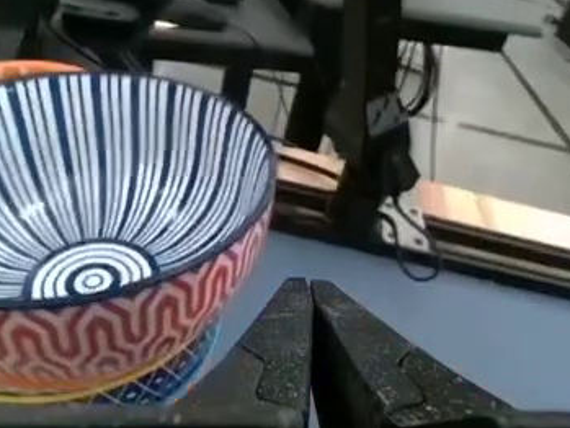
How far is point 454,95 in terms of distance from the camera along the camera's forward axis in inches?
126.08

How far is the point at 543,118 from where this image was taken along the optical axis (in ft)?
10.581

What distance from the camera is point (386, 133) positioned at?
0.503 metres

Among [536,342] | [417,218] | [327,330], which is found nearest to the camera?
[327,330]

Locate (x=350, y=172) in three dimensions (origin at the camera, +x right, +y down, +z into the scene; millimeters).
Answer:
(67, -44, 557)

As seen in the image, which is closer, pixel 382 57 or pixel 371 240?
pixel 382 57

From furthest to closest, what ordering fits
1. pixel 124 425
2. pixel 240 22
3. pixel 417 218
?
pixel 240 22 → pixel 417 218 → pixel 124 425

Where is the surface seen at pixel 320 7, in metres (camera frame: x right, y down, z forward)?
(0.055, -0.321, 0.823)

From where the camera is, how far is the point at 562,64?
419.1 cm

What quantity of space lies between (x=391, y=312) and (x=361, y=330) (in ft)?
1.526

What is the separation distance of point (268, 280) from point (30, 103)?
35.6 cm

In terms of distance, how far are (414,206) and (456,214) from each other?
0.080 metres

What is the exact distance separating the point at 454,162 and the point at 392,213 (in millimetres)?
2080

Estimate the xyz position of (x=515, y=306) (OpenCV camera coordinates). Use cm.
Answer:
(24.7, 9.9, 58.2)

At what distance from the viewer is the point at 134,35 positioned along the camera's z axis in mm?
251

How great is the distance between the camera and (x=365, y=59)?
0.454m

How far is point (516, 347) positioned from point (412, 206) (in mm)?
191

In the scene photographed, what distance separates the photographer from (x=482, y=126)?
2945 mm

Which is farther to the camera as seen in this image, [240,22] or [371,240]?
[240,22]

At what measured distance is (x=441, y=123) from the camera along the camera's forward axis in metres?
2.852

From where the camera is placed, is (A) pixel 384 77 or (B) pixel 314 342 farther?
(A) pixel 384 77

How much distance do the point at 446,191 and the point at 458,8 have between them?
0.387 meters

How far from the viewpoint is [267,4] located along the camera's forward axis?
3.109ft
